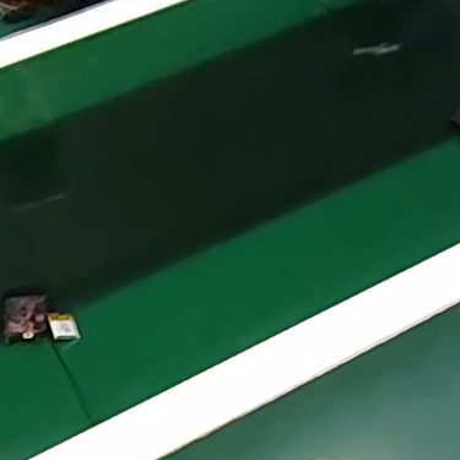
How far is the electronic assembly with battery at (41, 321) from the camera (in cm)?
52.9
